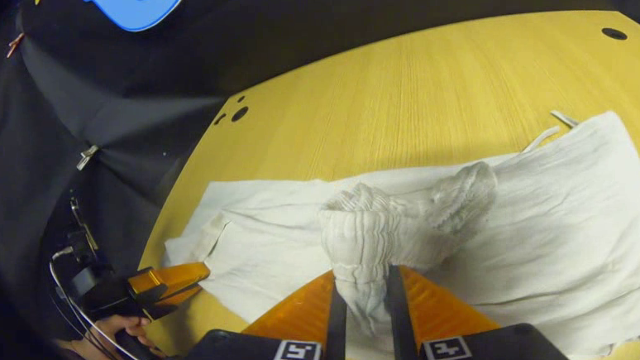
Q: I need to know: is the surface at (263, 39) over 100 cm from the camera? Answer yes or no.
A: No.
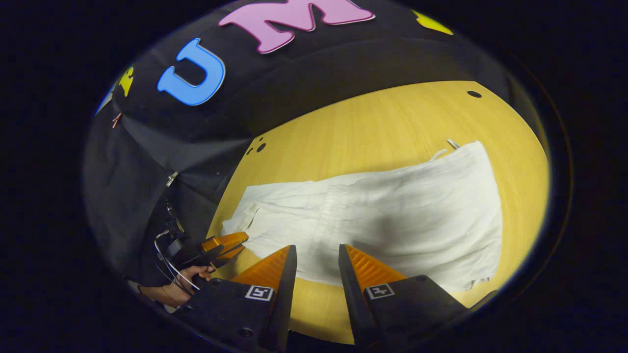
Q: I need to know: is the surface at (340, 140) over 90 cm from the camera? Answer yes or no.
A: No.
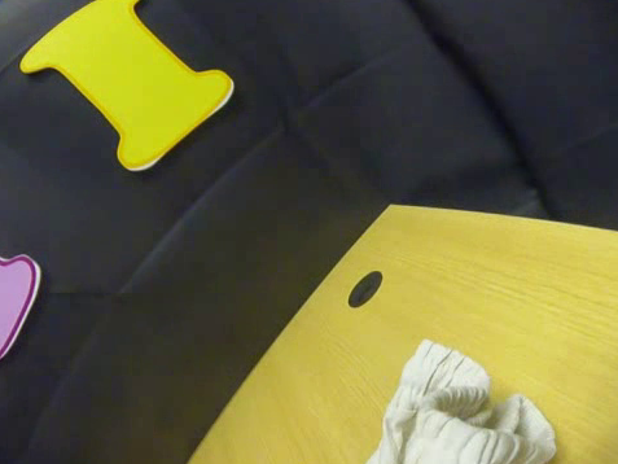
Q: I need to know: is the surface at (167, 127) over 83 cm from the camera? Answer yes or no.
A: No.
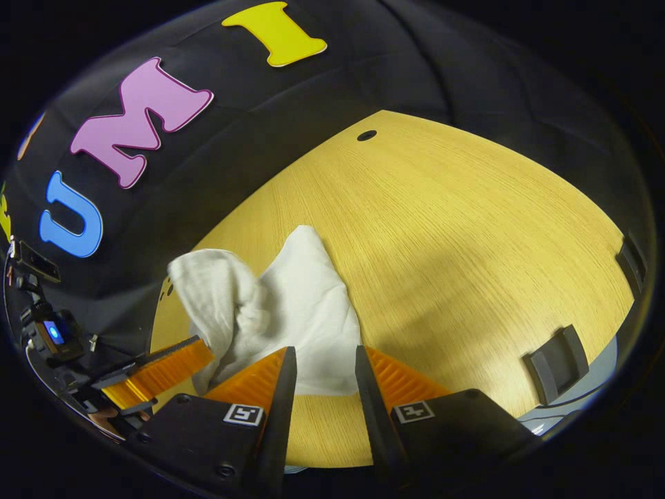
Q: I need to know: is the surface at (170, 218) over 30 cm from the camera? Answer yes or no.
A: Yes.
